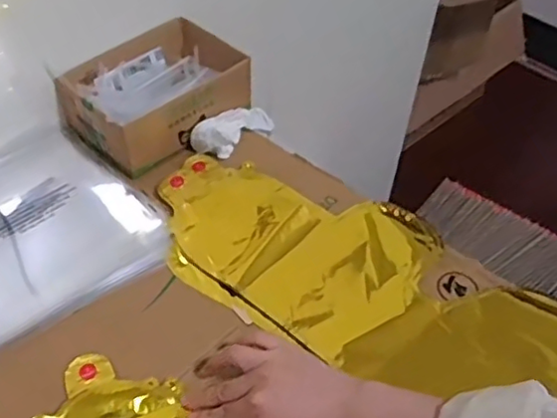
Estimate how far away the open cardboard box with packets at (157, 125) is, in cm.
72.8
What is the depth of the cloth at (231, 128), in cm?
71.6
